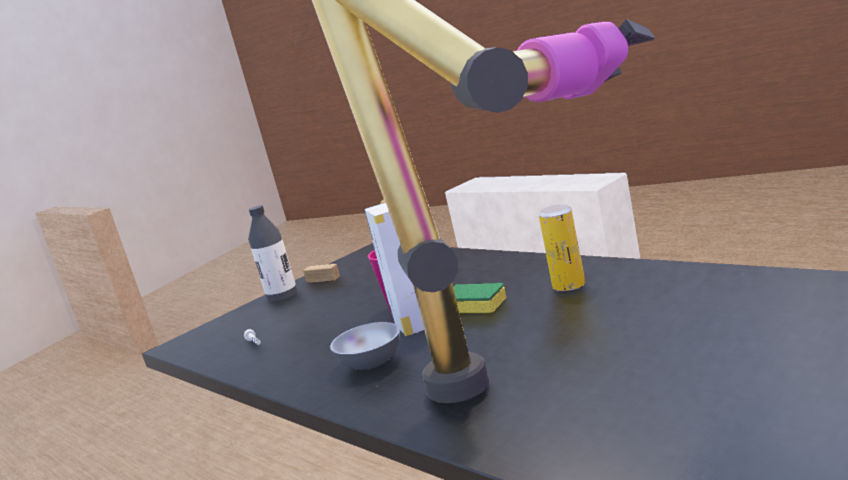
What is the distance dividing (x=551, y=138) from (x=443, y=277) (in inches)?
166.94

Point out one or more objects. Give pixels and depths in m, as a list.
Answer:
- block [321,273]: 1.548 m
- can [561,248]: 1.165 m

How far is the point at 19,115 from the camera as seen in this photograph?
4.407 meters

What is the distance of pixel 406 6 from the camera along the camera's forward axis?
767 mm

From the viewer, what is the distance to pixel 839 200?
3.699 m

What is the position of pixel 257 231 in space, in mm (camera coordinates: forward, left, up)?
(1472, 329, 17)

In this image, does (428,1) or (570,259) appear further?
(428,1)

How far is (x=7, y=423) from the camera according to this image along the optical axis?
3450 millimetres

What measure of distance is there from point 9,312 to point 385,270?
12.809 ft

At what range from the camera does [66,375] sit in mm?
3896

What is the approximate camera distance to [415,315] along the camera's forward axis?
116.9 centimetres

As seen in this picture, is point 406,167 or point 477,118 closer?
point 406,167

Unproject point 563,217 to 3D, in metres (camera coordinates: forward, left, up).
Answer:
(1.152, -0.216, 0.035)

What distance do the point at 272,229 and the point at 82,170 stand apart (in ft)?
12.396

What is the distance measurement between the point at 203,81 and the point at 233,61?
392mm

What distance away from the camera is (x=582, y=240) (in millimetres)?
2491

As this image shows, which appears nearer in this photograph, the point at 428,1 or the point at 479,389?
the point at 479,389

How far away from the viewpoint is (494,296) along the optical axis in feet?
3.902
